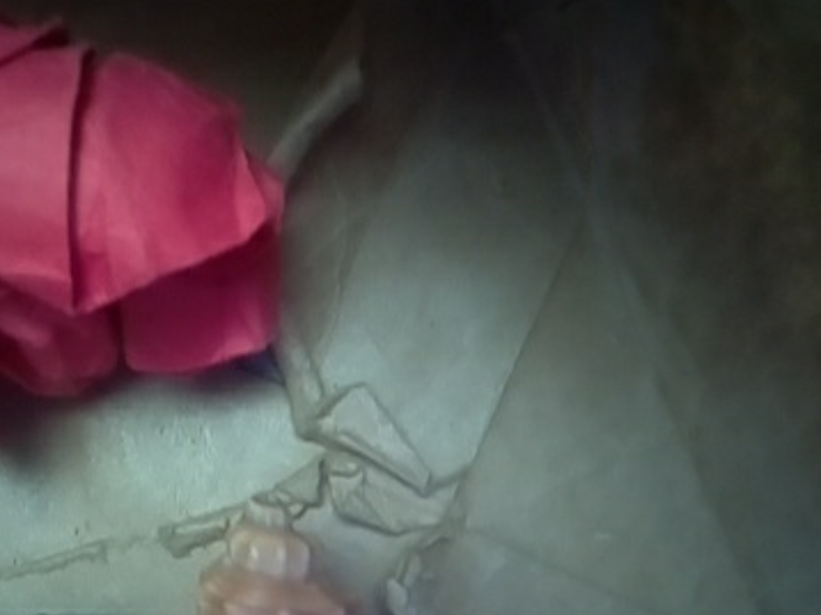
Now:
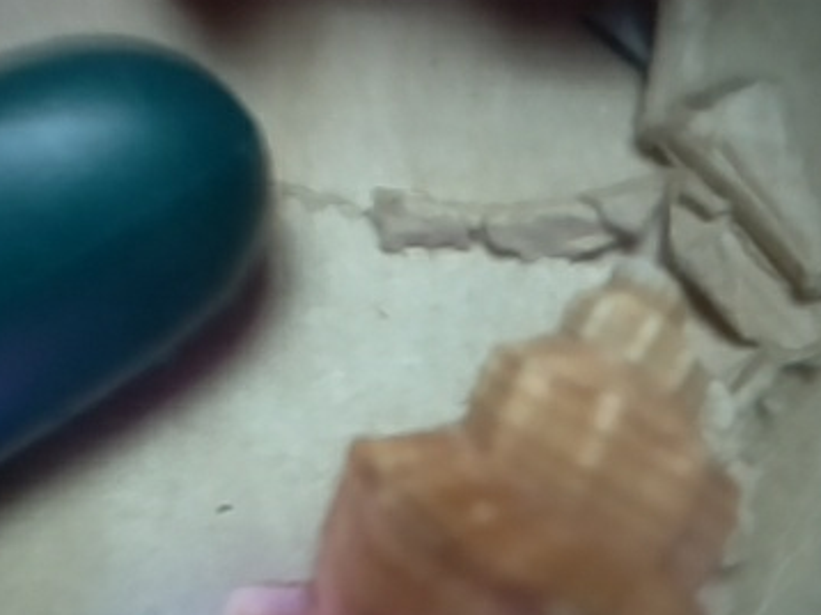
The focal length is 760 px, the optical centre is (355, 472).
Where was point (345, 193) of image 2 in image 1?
[141, 533]
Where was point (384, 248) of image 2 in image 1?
[176, 557]
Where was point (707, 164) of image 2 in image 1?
[341, 443]
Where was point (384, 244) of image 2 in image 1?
[175, 554]
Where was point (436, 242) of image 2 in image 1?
[205, 541]
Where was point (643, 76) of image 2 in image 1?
[290, 392]
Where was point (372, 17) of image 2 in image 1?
[115, 416]
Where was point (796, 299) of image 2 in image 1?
[422, 496]
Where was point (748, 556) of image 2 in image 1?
out of view
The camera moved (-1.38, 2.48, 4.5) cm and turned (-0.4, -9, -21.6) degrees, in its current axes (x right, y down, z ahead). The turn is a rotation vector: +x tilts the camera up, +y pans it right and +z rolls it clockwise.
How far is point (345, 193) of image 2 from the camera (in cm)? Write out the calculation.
In image 1: (141, 533)
Lens distortion: small
Corrected for the turn = (141, 533) rotated by (0.4, 9, 21.6) degrees = (257, 467)
Parallax in y = 467 - 193 = 274 px
Pixels from centre = 467 - 472 = -5 px
Depth = (focal length * move down - pixels from centre * move ahead) / parallax = (760 * 2.48 - (-5) * 4.5) / 274 = (1884.8 - (-22.5)) / 274 = 1907.3 / 274 = 7.0 cm
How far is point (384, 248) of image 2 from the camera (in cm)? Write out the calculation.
In image 1: (176, 557)
Lens distortion: small
Corrected for the turn = (176, 557) rotated by (0.4, 9, 21.6) degrees = (279, 502)
Parallax in y = 502 - 248 = 254 px
Pixels from centre = 502 - 472 = 30 px
Depth = (focal length * move down - pixels from centre * move ahead) / parallax = (760 * 2.48 - 30 * 4.5) / 254 = (1884.8 - 135) / 254 = 1749.8 / 254 = 6.9 cm
